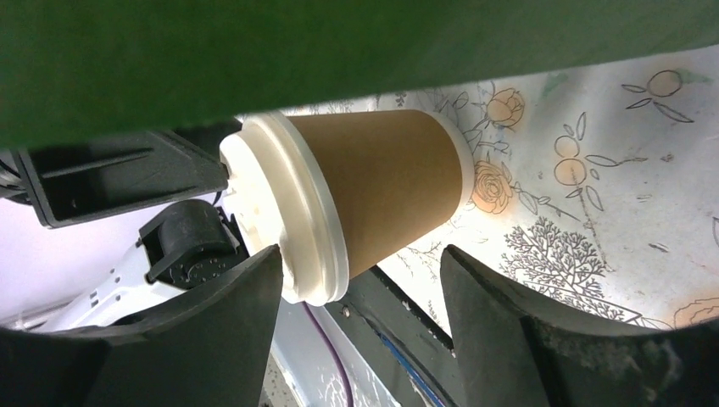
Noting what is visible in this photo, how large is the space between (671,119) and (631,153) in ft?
0.049

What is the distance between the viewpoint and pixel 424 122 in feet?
0.586

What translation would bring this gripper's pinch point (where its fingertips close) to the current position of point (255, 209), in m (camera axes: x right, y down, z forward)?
(-0.045, -0.017, 0.009)

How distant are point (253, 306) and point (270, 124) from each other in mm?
68

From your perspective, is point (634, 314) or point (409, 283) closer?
point (634, 314)

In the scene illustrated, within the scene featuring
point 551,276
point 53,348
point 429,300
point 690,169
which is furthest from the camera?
point 429,300

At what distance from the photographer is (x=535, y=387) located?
0.225 feet

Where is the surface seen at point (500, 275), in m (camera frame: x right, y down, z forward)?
(0.040, 0.020, 0.107)

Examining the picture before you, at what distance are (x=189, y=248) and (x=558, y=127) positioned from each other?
1.038 ft

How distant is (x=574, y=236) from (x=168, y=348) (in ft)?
0.491

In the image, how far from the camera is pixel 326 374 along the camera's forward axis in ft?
1.680

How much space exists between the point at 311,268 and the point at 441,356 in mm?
166

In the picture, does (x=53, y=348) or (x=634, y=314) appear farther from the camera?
(x=634, y=314)

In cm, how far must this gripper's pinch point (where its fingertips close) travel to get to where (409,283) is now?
12.8

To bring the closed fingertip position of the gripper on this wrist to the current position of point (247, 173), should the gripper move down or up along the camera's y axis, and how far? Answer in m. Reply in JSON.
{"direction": "up", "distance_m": 0.032}

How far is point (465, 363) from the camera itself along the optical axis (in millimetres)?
115

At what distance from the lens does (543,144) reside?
0.150m

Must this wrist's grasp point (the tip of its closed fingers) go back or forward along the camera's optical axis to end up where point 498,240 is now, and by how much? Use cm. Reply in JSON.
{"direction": "forward", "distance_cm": 3.5}

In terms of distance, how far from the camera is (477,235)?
197 millimetres

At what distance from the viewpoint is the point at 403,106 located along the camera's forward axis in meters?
0.217

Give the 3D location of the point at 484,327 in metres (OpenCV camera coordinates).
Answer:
(0.032, 0.032, 0.096)

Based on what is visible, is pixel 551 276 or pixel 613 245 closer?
pixel 613 245

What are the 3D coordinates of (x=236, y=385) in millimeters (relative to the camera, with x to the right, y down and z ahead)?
(-34, 48, 97)

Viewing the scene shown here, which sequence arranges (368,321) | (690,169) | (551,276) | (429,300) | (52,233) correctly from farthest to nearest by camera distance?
(52,233) > (368,321) > (429,300) > (551,276) > (690,169)

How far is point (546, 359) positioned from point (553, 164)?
0.349 ft

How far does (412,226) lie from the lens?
0.167m

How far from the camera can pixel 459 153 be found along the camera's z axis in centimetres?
18.1
